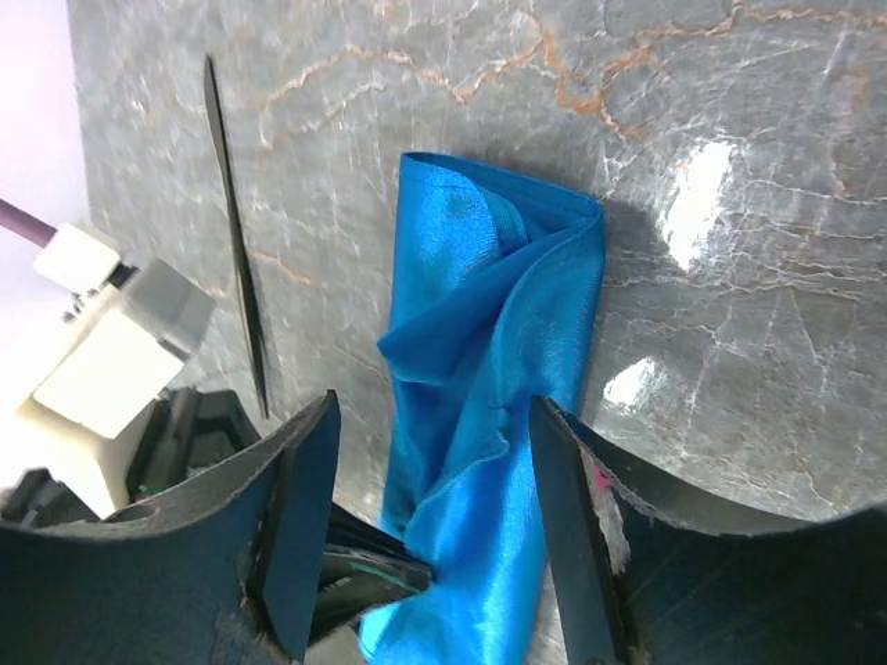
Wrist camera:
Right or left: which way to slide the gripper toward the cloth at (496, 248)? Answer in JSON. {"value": "right"}
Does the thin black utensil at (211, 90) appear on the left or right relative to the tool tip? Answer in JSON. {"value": "left"}
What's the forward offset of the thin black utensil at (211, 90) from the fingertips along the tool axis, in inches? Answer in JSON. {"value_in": 8.9}
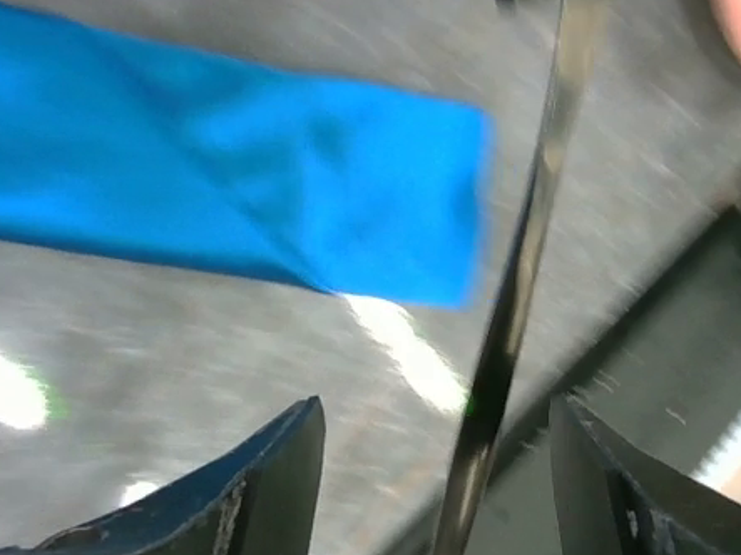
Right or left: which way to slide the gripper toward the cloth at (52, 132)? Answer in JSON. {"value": "left"}
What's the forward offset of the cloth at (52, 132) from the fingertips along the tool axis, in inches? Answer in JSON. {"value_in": 4.1}
